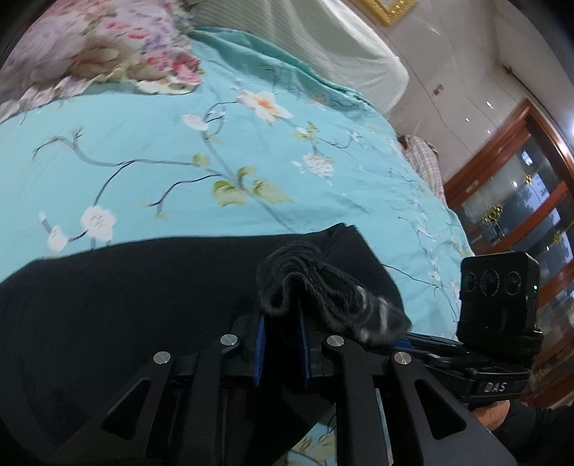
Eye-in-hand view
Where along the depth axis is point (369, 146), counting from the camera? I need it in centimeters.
The depth is 45.5 cm.
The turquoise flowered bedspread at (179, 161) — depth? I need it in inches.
6.9 in or so.
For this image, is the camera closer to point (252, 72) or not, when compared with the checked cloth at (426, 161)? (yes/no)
Yes.
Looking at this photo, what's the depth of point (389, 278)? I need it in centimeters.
19.2 cm, roughly.
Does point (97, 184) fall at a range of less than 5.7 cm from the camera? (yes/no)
No.
